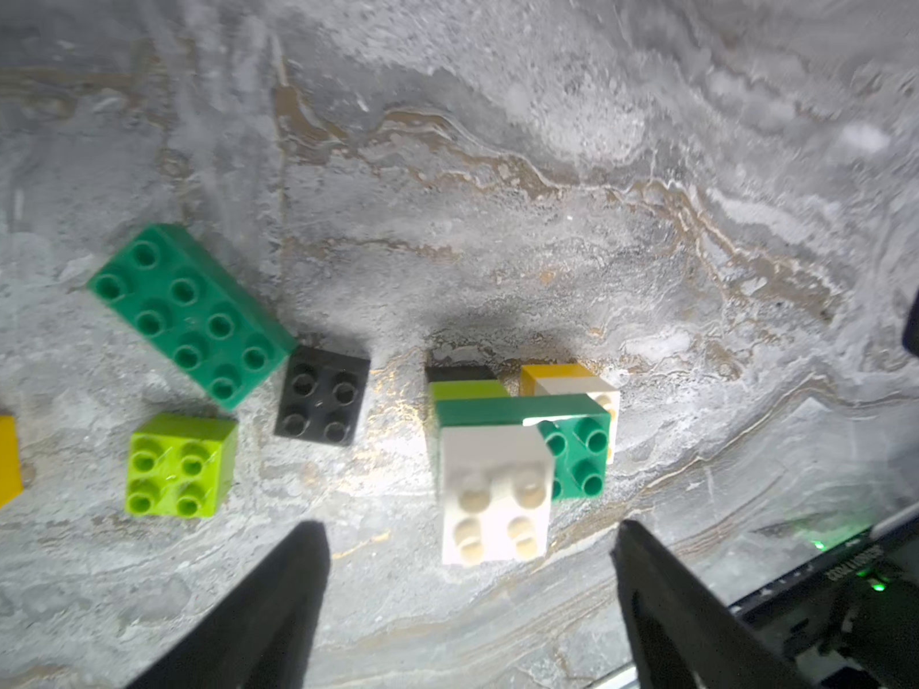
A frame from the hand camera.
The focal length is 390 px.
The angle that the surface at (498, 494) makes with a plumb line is 83°.
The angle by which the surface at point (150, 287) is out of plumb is 88°.
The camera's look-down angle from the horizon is 73°.
